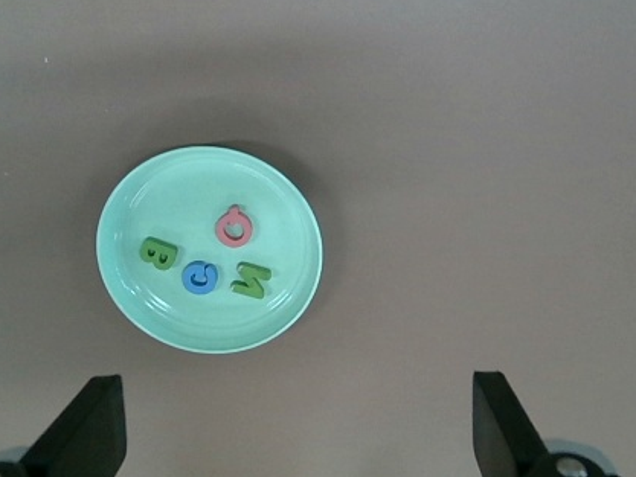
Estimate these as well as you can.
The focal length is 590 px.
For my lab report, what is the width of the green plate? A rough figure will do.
Somewhere near 0.20 meters.
